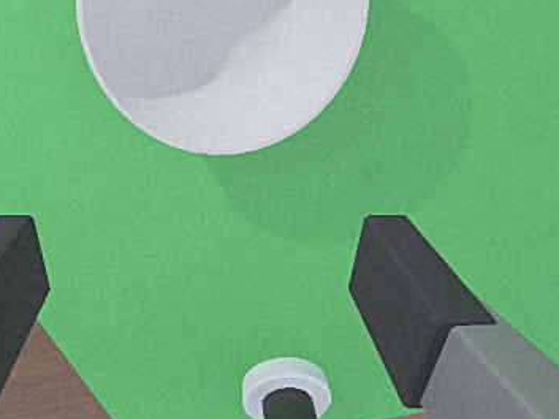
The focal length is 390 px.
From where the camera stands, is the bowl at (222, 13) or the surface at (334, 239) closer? bowl at (222, 13)
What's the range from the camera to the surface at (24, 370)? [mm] 1658
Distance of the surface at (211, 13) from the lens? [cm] 23.0
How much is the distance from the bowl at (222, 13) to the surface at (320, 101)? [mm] 82
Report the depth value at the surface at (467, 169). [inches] 12.8
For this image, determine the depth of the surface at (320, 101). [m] 0.233
